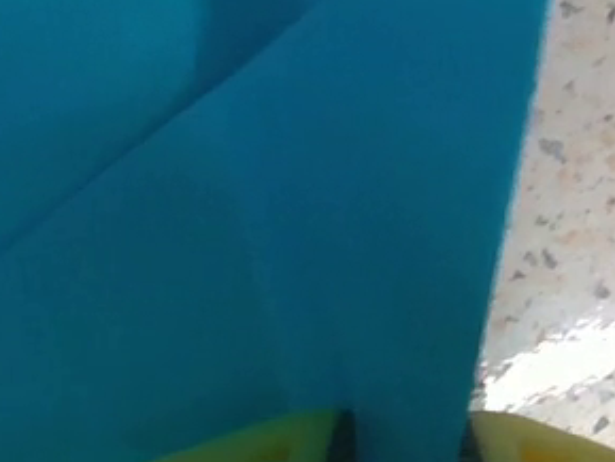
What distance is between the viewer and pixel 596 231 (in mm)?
108

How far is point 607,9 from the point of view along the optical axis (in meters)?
0.102

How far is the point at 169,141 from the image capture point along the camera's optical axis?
9.9cm

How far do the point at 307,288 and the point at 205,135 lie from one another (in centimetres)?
2.2

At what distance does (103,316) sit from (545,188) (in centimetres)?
5.8

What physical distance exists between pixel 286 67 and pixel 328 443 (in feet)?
0.135

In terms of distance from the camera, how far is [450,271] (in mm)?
93

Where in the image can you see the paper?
(203, 60)

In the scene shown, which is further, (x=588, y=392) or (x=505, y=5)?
(x=588, y=392)

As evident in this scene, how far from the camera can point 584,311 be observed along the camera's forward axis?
111mm

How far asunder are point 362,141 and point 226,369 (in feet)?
0.113

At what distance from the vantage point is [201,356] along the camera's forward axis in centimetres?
10.6

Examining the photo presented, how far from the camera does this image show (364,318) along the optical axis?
0.099 m

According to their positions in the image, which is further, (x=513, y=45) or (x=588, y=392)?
(x=588, y=392)

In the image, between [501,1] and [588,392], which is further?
[588,392]

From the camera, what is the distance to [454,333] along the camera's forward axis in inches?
3.73

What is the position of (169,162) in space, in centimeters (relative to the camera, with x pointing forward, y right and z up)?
(10.0, -1.6, 0.8)

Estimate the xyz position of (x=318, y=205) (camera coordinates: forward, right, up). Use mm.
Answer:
(98, 1, 3)
